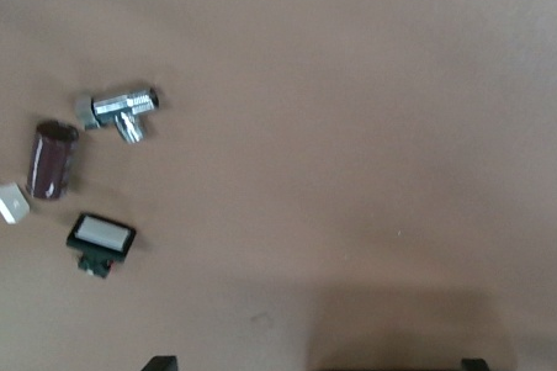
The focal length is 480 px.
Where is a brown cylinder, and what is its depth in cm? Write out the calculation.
Location: (53, 146)
Edges: (45, 198), (59, 120)
Size in the image = √((59 − 45)² + (198 − 120)²) = 79 px
True size ≈ 6.5 cm
Distance from the camera = focal length × true size ÷ size in the image = 480 × 6.5 ÷ 79 = 39.5 cm
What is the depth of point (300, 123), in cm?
39.7
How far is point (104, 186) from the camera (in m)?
0.417
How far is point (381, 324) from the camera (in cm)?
54.5
